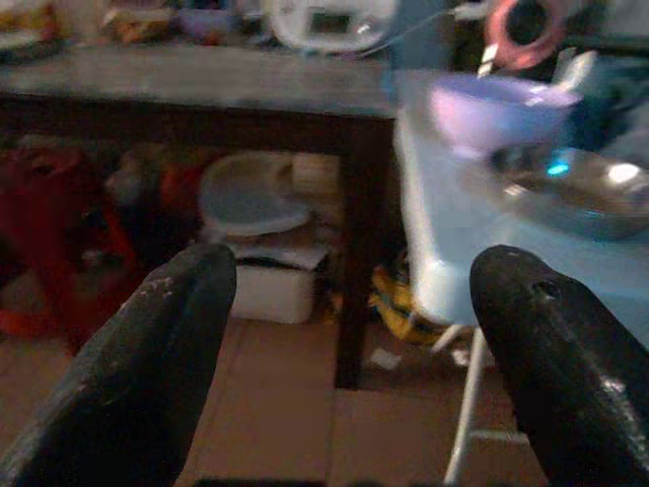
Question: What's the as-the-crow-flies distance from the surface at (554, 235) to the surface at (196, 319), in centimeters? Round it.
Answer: 29 centimeters

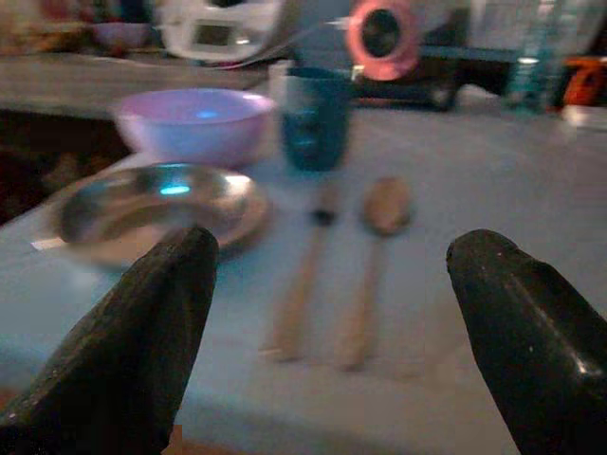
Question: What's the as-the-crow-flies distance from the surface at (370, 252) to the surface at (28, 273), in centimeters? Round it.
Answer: 21 centimeters

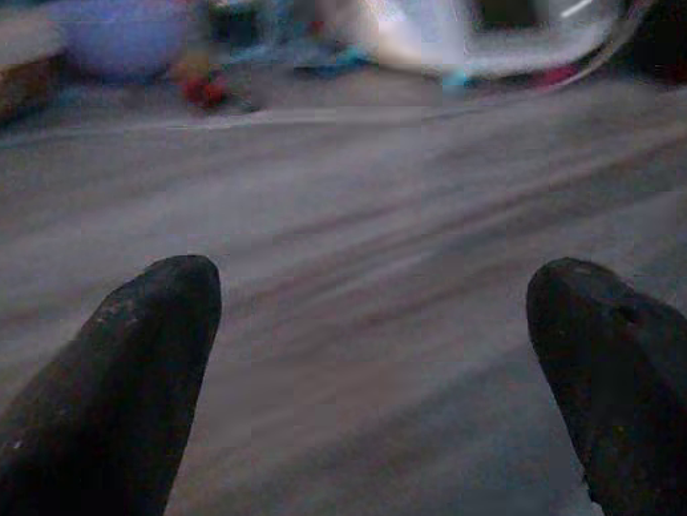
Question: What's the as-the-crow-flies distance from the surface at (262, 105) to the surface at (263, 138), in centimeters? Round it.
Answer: 8 centimeters

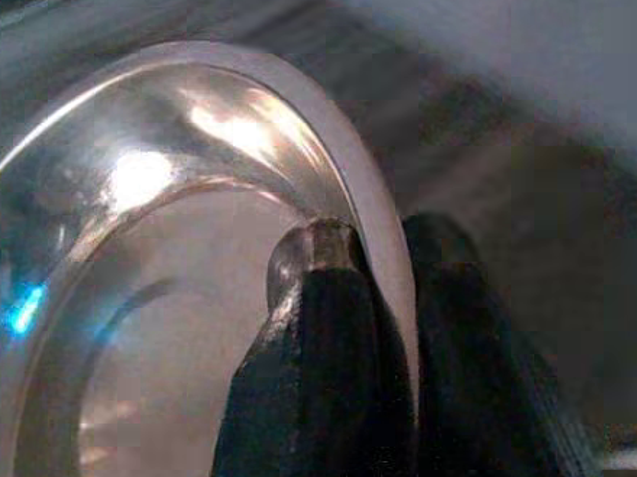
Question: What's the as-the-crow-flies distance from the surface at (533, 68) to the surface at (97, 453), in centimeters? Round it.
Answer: 21 centimeters

